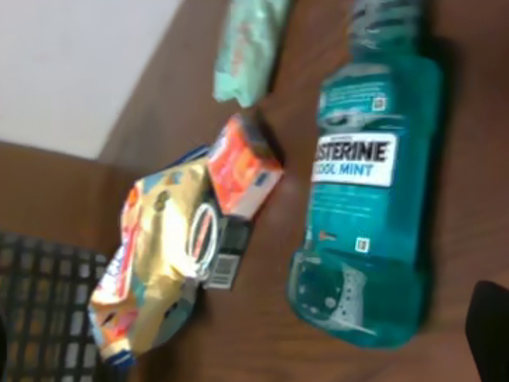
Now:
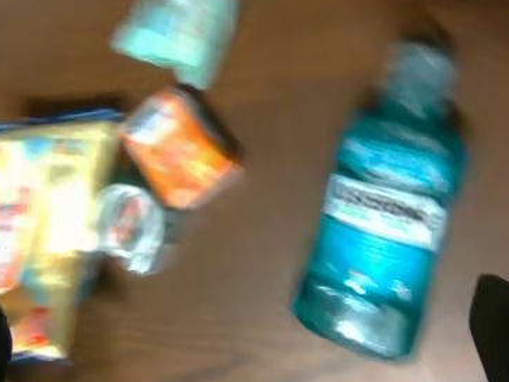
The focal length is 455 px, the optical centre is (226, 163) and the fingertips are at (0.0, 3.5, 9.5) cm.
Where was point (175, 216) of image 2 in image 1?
[225, 221]
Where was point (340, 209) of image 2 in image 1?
[316, 171]
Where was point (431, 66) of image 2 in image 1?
out of view
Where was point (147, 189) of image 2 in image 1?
[215, 203]
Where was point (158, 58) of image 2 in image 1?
[226, 92]
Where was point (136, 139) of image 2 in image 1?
[210, 161]
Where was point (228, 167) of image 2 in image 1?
[257, 164]
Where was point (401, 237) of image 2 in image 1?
[361, 181]
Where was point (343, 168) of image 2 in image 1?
[320, 130]
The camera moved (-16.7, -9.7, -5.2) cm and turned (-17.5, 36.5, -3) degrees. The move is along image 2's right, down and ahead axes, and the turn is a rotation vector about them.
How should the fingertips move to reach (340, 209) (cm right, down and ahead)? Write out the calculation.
In image 1: (316, 171)
Lens distortion: small
Corrected for the turn = (316, 171) rotated by (17.5, -36.5, 3) degrees = (9, 14)
Disparity in x = 9 - 340 = -331 px
Pixels from centre = 9 - 226 = -217 px
Depth = (focal length * move right - pixels from centre * move ahead) / disparity = (455 * (-16.7) - (-217) * (-5.2)) / (-331) = (-7598.5 - 1128.4) / (-331) = -8726.9 / (-331) = 26.4 cm
Right of the camera = (x - centre x) * depth / focal length = (340 - 226) * 26.4 / 455 = 6.6 cm
Down from the camera = (y - centre y) * depth / focal length = (209 - 163) * 26.4 / 455 = 2.7 cm
Offset = (right, down, depth) - fingertips = (6.6, 2.7, 26.4) - (0.0, 3.5, 9.5) = (6.6, -0.8, 16.9) cm
Between the fingers? no
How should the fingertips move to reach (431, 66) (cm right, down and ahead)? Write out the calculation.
In image 1: out of view, so can't triangulate
Estimated depth: about 26.0 cm
Right of the camera = (x - centre x) * depth / focal length = (431 - 226) * 26.0 / 455 = 11.7 cm
Down from the camera = (y - centre y) * depth / focal length = (66 - 163) * 26.0 / 455 = -5.5 cm
Offset = (right, down, depth) - fingertips = (11.7, -5.5, 26.0) - (0.0, 3.5, 9.5) = (11.7, -9.0, 16.5) cm
Between the fingers? no
